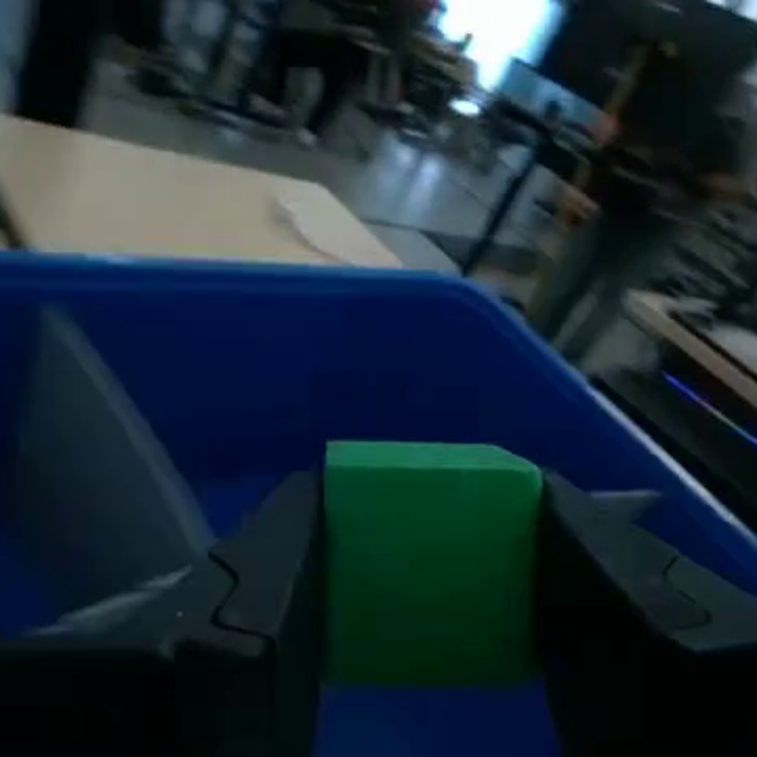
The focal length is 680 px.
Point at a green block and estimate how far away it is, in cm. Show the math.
Pixel: (430, 503)
Edge pixels: (426, 684), (434, 445)
Size in pixels = √((434 - 426)² + (684 - 445)²) = 239 px
Actual size ≈ 3.3 cm
Depth = focal length · actual size / size in pixels = 680 · 3.3 / 239 = 9.4 cm
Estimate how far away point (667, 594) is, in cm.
6.5
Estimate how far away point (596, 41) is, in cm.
232.5
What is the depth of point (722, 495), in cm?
171.2
